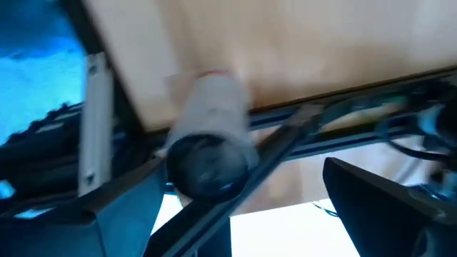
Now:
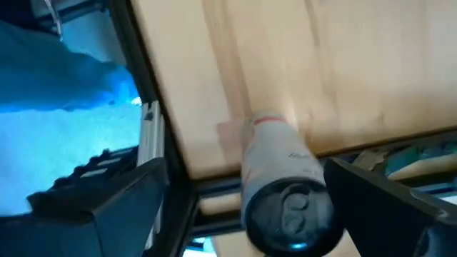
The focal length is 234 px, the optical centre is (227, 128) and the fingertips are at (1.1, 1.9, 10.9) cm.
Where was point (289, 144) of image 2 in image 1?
[217, 99]
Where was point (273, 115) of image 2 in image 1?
[221, 67]
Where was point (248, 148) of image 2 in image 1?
[185, 103]
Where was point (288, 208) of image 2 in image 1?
[202, 159]
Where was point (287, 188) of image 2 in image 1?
[200, 142]
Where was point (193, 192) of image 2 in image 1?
[147, 144]
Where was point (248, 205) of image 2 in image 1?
[168, 157]
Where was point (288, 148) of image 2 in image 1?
[214, 103]
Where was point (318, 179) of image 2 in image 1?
[231, 133]
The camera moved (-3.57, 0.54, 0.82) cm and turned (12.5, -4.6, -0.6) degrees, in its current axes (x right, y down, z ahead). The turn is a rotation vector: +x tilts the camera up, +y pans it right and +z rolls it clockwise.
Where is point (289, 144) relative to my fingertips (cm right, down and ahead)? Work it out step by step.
Match in image 1: (217, 99)
Lens distortion: small
Corrected for the turn = (217, 99) rotated by (-12.5, 4.6, 0.6) degrees = (236, 150)
Shift in x = 236 − 289 = -53 px
Pixels from centre = 236 − 227 = 9 px
Depth = (focal length × move right − pixels from centre × move ahead) / shift = (234 × (-3.57) − 9 × 0.82) / (-53) = (-835.38 − 7.38) / (-53) = -842.76 / (-53) = 15.9 cm
Right of the camera = (x − centre x) × depth / focal length = (289 − 227) × 15.9 / 234 = 4.2 cm
Down from the camera = (y − centre y) × depth / focal length = (144 − 128) × 15.9 / 234 = 1.1 cm
Offset = (right, down, depth) − fingertips = (4.2, 1.1, 15.9) − (1.1, 1.9, 10.9) = (3.1, -0.8, 5.0) cm
Between the fingers? no
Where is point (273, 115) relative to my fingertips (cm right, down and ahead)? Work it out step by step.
Match in image 1: (221, 67)
Lens distortion: small
Corrected for the turn = (221, 67) rotated by (-12.5, 4.6, 0.6) degrees = (240, 119)
Shift in x = 240 − 273 = -33 px
Pixels from centre = 240 − 227 = 13 px
Depth = (focal length × move right − pixels from centre × move ahead) / shift = (234 × (-3.57) − 13 × 0.82) / (-33) = (-835.38 − 10.66) / (-33) = -846.04 / (-33) = 25.6 cm
Right of the camera = (x − centre x) × depth / focal length = (273 − 227) × 25.6 / 234 = 5.0 cm
Down from the camera = (y − centre y) × depth / focal length = (115 − 128) × 25.6 / 234 = -1.4 cm
Offset = (right, down, depth) − fingertips = (5.0, -1.4, 25.6) − (1.1, 1.9, 10.9) = (3.9, -3.3, 14.7) cm
Between the fingers? no
